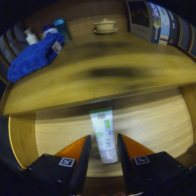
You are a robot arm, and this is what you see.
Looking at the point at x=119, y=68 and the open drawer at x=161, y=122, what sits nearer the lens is the point at x=119, y=68.
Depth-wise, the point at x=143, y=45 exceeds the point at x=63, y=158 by 11.2 centimeters.
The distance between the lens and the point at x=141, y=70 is 12.6 centimeters.
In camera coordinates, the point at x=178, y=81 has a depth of 10.6 centimeters.
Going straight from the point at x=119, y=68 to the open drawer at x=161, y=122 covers 18.4 centimeters.
